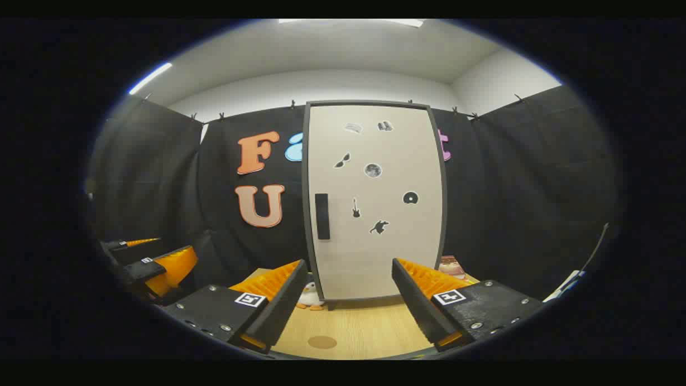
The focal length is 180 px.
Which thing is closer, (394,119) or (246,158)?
(394,119)

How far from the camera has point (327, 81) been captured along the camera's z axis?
126.6 cm

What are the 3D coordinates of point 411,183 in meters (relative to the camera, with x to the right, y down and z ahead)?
(0.178, -0.028, 0.440)

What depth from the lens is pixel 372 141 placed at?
449 millimetres

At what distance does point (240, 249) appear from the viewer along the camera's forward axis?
2.952 feet

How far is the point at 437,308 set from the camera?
0.205 feet

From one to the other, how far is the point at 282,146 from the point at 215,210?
23.02 inches

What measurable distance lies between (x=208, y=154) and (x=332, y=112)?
89.0 centimetres

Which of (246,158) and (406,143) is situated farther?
(246,158)

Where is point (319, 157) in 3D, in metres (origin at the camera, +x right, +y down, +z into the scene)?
(-0.061, -0.106, 0.448)

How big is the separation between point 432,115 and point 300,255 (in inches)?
38.65

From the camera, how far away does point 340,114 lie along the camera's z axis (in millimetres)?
461

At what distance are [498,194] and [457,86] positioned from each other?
1.571 meters

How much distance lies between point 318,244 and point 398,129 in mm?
417

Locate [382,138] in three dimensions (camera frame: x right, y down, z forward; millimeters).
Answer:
(106, -167, 449)

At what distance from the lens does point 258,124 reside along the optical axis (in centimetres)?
93.2

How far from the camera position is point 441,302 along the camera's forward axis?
2.45 inches

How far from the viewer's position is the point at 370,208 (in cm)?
44.3

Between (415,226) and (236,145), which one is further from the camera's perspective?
(236,145)

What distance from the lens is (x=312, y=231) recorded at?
0.443m

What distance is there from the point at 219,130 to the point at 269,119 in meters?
0.352
